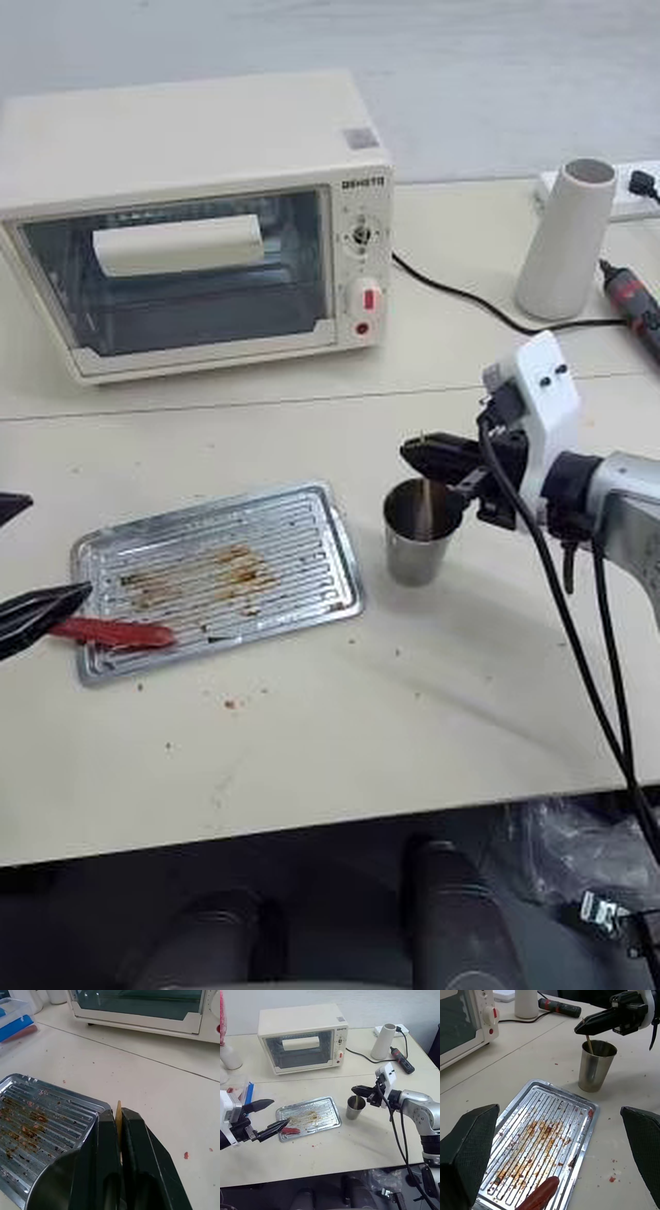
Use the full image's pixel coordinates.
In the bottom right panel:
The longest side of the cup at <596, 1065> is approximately 9.3 centimetres.
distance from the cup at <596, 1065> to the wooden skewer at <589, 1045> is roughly 4.2 centimetres
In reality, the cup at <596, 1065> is 5.2 centimetres wide.
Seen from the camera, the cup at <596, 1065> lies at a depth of 30.5 centimetres.
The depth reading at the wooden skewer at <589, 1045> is 32.1 centimetres.
